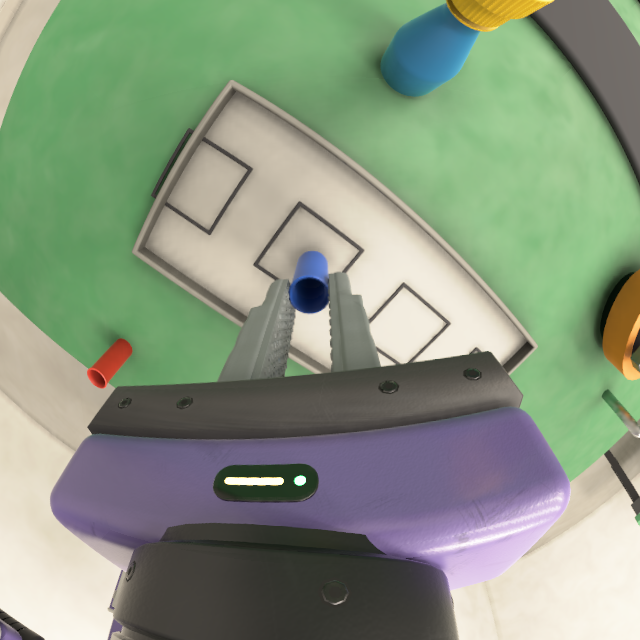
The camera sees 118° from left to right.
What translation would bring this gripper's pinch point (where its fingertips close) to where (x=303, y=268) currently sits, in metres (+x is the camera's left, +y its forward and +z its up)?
(0.005, -0.004, 0.015)

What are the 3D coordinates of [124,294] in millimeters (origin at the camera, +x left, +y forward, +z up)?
(183, 250, 24)

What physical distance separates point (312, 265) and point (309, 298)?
0.020m

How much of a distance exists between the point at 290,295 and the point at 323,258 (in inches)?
1.99

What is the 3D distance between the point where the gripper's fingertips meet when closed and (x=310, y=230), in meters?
0.060

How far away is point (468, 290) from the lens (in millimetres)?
238

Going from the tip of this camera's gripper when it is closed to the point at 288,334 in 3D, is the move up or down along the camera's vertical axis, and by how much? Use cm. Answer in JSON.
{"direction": "down", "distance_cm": 2.3}

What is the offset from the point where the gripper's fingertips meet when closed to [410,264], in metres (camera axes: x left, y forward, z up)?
(-0.074, 0.044, 0.027)

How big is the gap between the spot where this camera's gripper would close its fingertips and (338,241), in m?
0.059

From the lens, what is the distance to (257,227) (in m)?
0.217

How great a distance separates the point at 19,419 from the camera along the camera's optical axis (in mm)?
1392

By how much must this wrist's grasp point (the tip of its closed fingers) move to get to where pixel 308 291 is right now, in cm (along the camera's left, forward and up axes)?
(0.2, 1.5, 0.3)

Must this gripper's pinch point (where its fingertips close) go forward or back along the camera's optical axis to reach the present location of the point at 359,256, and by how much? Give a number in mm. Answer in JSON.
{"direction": "forward", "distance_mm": 40}

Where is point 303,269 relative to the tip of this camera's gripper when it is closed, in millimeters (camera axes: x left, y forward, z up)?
(5, -6, 14)

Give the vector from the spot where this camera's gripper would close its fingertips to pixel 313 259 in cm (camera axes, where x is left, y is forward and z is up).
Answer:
(-0.1, 1.0, 2.3)

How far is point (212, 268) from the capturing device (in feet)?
0.760

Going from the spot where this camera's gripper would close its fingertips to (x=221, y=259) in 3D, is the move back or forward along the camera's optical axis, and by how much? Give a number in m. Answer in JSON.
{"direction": "forward", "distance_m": 0.043}

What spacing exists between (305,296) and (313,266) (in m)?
0.020

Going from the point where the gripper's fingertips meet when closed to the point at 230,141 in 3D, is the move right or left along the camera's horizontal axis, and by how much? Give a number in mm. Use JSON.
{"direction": "left", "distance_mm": 58}

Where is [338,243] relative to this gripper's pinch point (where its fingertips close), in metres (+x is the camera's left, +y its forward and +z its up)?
(-0.019, 0.038, 0.041)
